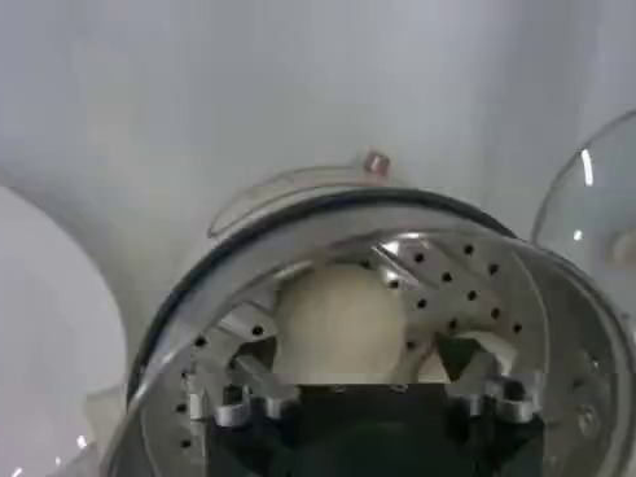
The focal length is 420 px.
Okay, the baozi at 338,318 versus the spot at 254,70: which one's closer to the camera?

The baozi at 338,318

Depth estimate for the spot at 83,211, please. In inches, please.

About 13.9 inches

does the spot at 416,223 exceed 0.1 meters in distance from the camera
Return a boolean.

True

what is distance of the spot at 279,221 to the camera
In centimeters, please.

About 22.5 centimeters

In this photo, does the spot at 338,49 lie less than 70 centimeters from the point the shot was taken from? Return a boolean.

True

